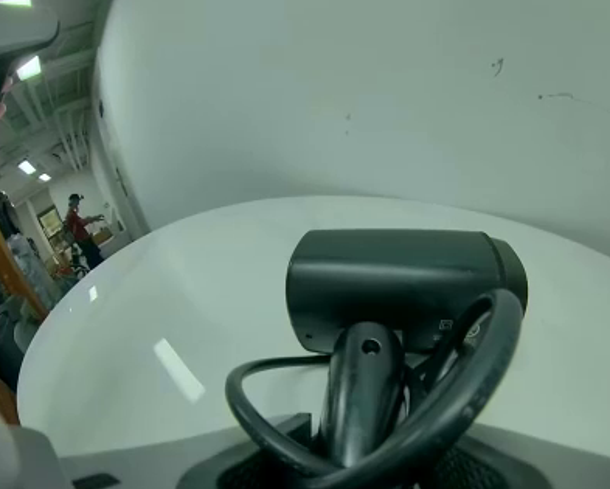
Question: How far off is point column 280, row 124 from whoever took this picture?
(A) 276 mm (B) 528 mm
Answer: B

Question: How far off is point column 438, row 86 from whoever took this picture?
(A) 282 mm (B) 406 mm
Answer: A

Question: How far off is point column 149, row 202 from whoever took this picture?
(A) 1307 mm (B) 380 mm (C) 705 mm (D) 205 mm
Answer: A

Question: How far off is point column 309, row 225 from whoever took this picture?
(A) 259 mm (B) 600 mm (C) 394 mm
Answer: C

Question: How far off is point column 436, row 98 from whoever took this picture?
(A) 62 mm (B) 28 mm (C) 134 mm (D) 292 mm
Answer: D

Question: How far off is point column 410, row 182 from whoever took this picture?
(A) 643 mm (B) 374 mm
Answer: B

